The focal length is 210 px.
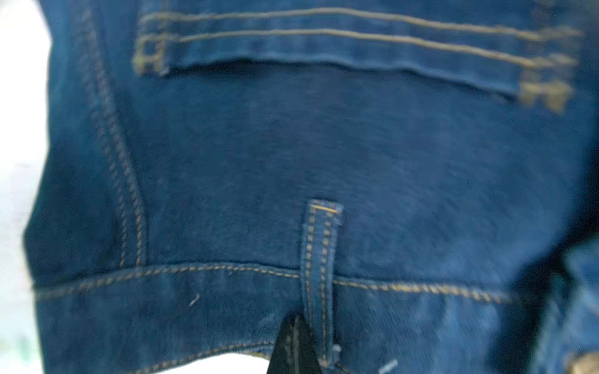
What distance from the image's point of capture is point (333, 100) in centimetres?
7.8

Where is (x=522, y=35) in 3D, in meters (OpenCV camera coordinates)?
(0.072, -0.047, 0.066)

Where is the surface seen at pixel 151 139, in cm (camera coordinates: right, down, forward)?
(-6.0, -2.1, 8.8)

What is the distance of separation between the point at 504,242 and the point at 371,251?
43mm

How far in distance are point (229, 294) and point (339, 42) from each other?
105 millimetres

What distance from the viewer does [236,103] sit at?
0.270 ft

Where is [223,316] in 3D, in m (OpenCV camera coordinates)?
(-0.032, 0.052, 0.095)

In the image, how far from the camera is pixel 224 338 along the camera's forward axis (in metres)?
0.09

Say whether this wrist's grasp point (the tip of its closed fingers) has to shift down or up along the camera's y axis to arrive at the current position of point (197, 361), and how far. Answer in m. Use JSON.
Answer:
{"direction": "down", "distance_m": 0.021}

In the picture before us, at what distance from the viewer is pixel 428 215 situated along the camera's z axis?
7.7 cm

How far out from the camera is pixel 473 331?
7.8 cm

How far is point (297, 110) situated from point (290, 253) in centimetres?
5.5

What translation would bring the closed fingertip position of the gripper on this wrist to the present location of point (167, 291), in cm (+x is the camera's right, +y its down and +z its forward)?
(-5.9, -0.8, 0.2)

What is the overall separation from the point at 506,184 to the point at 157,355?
15.6cm

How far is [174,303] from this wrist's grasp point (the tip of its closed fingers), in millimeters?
56

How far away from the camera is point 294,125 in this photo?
0.269 feet

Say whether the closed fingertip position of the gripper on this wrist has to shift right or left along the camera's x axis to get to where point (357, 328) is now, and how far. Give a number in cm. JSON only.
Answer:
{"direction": "right", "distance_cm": 2.6}

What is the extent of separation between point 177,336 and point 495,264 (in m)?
0.13

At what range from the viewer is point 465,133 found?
7.2 cm

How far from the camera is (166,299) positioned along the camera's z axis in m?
0.10

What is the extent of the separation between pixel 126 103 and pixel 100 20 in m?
0.03

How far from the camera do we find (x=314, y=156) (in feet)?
0.27
